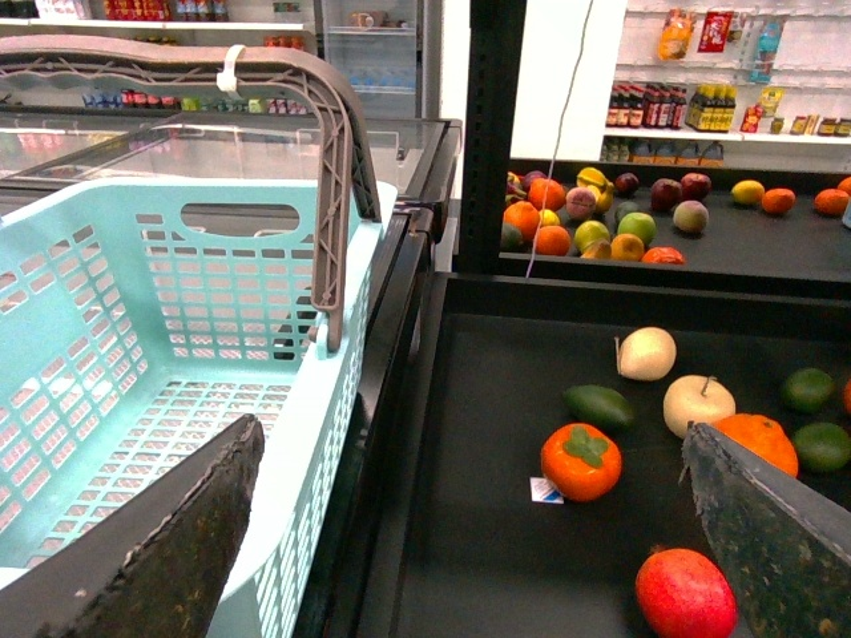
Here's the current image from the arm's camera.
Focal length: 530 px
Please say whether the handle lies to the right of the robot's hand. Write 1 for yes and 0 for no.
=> 0
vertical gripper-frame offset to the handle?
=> up 5.3 cm
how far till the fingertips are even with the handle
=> about 19.9 cm
